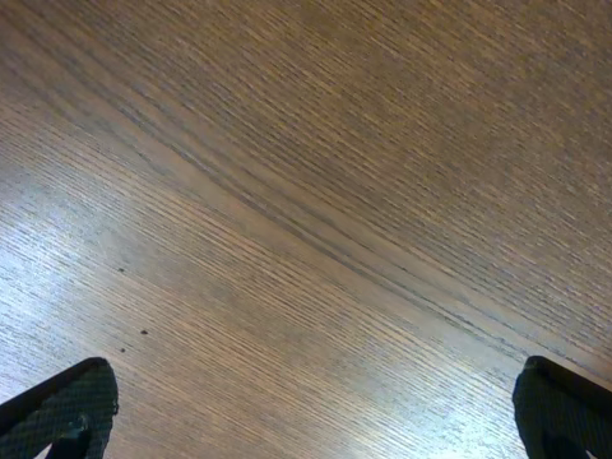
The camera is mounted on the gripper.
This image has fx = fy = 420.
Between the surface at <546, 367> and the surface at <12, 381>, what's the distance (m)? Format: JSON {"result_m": 0.256}
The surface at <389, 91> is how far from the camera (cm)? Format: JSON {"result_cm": 15.9}
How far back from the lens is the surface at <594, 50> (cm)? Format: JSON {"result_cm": 14.6}
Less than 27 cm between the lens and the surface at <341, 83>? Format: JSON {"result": true}
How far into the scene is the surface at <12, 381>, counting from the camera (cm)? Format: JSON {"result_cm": 22.5}
